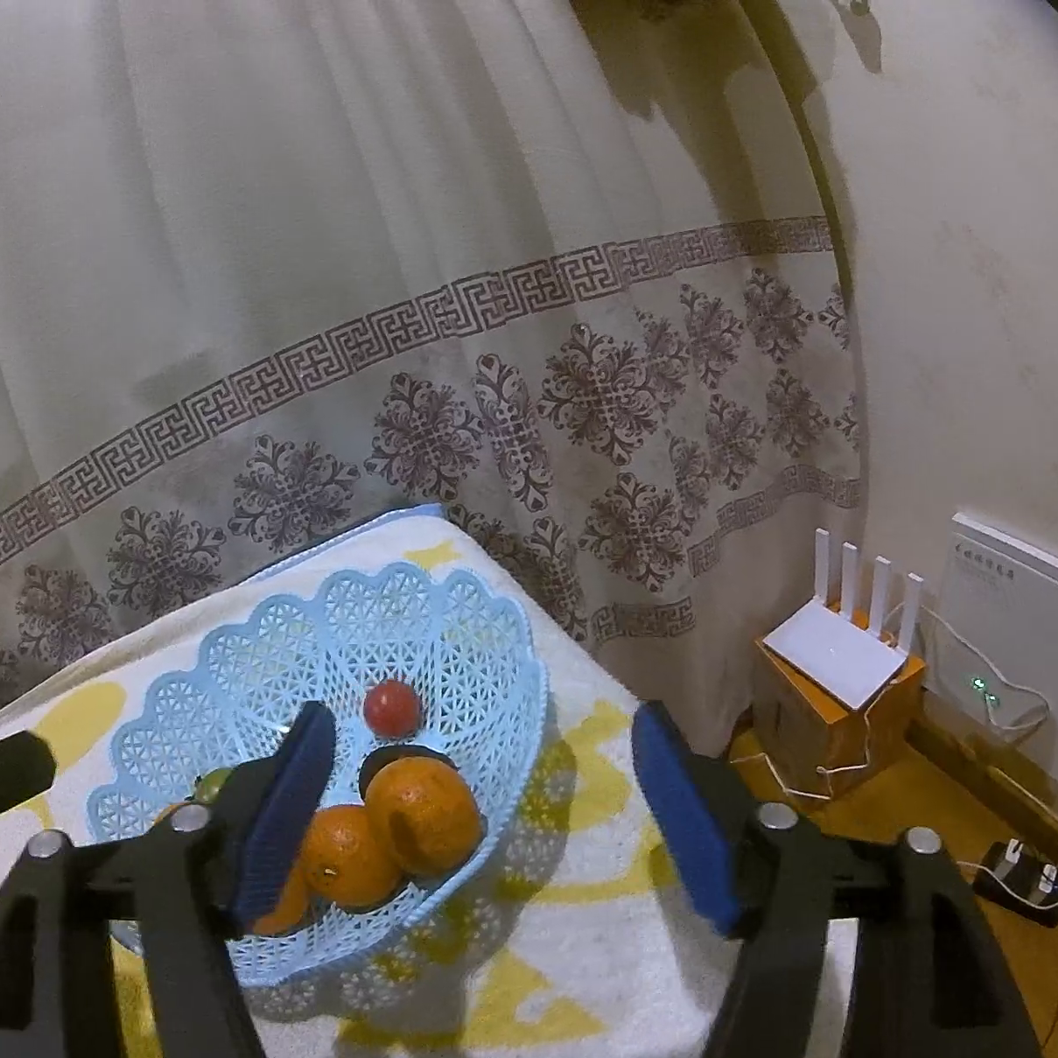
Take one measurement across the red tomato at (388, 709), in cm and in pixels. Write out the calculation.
Real size ≈ 2.7 cm
Opposite edges: (362, 709), (421, 709)
Apparent size = 421 - 362 = 59 px
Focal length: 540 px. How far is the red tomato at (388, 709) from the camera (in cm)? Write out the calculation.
Depth = focal length · real size / apparent size = 540 · 2.7 / 59 = 24.7 cm
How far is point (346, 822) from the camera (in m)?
0.17
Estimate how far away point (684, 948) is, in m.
0.13
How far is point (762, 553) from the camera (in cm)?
78.5
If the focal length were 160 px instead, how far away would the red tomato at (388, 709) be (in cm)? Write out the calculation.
Depth = focal length · real size / apparent size = 160 · 2.7 / 59 = 7.3 cm
